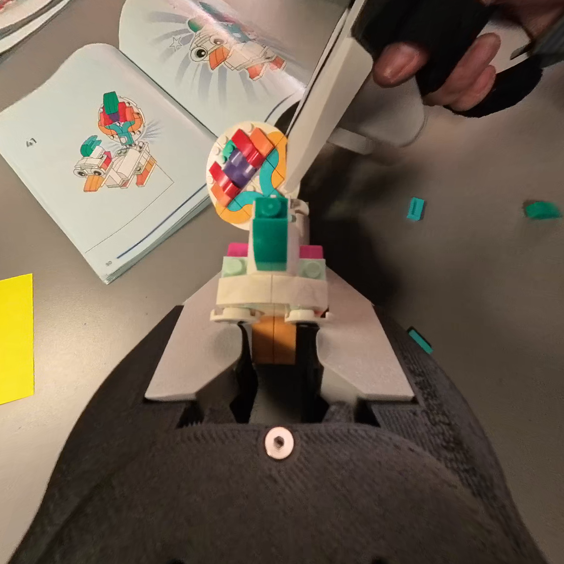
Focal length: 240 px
Query: Find out if point [533, 361] is farther than 0.3 metres from the camera
Result: no
Query: How far is point [444, 253] from where the picture was taken, in metres? Number only.
Result: 0.159
Query: What's the depth to point [264, 292], in metres? Number only.
Result: 0.064
Query: I want to know how far point [410, 298] is from the camera. Measure in metres. Number only.
Result: 0.152
Query: How far do you reckon point [533, 361] is from point [264, 292], in metres? Number only.
Result: 0.177
Query: Judging from the image, how far is point [410, 298] from point [120, 149], in metres? Number only.
Result: 0.229
